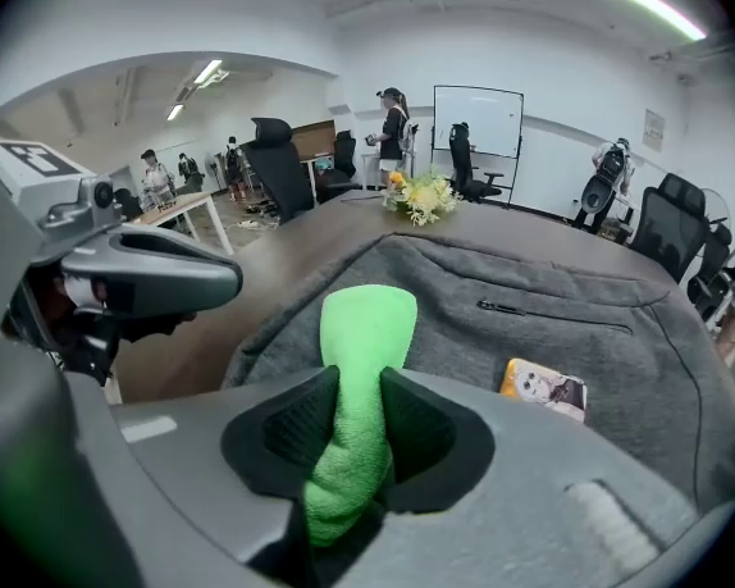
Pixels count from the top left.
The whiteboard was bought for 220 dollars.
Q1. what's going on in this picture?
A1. A gripper has a green cloth in its jaws over a table with a grey bag and some flowers, while several people stand around the room in the background.

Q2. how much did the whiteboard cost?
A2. It cost 220 dollars.

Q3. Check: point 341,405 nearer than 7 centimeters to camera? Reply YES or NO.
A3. NO

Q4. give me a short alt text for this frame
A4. A robot gripper holds a green cloth above a grey fabric bag on a table, with people in the room behind.

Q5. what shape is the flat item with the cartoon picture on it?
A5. It's a rectangle with rounded corners.

